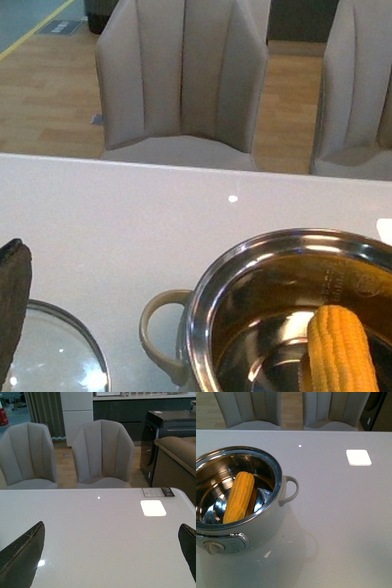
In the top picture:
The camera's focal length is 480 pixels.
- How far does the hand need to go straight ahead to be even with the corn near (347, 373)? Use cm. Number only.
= 13.7
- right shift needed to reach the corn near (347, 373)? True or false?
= true
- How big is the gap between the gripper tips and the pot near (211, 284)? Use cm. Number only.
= 29.9
